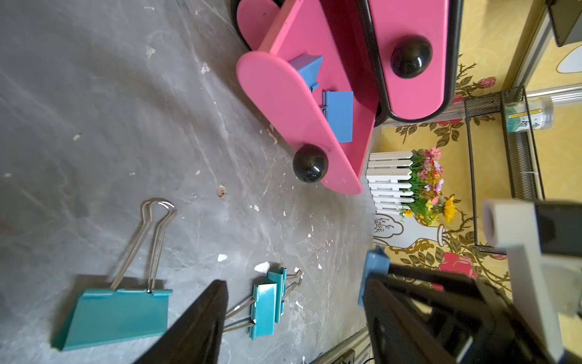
Give the blue binder clip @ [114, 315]'s coordinates in the camera frame, in cm, with axes x right, y down, z forward.
Answer: (-10.3, 7.5, 11.7)
Estimate the black knob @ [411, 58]'s position minus the fingertip point, component-wise along the camera axes x right, y down, z forward, in cm.
Answer: (9.7, -14.0, 6.9)
